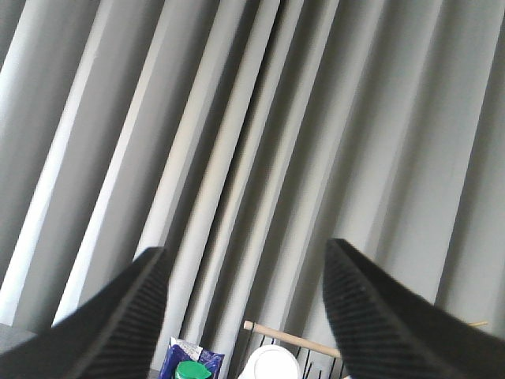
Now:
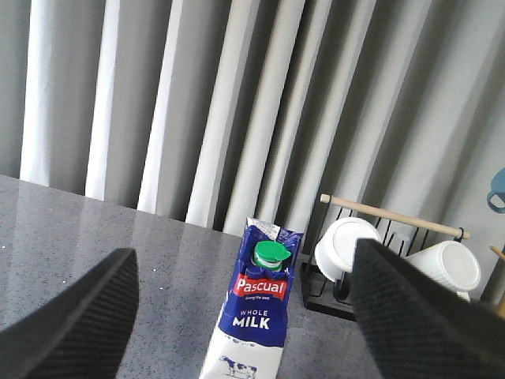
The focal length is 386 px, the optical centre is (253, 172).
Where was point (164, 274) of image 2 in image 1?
out of view
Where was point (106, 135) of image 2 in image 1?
[31, 252]
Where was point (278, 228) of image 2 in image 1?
[200, 349]
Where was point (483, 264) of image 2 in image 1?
out of view
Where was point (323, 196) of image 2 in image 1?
[246, 322]
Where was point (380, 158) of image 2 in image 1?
[300, 287]
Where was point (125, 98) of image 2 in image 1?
[59, 216]
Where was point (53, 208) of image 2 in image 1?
out of view
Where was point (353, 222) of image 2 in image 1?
[274, 350]
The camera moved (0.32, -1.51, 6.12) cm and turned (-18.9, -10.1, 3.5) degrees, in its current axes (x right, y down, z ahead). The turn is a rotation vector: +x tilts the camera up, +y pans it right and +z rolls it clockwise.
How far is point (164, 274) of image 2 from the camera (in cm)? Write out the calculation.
Same point in image 1: out of view, so can't triangulate
Depth: about 63.9 cm
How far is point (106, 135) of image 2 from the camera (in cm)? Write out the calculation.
Same point in image 1: (31, 252)
Lens distortion: small
With the camera's turn undone = (31, 252) rotated by (18.9, 10.1, -3.5) degrees = (118, 132)
Parallax in x = 118 - 106 = 12 px
Pixels from centre = 118 - 253 = -135 px
Depth = (focal length * move right - pixels from centre * move ahead) / parallax = (386 * 0.32 - (-135) * 6.12) / 12 = (123.52 - (-826.2)) / 12 = 949.72 / 12 = 79.1 cm
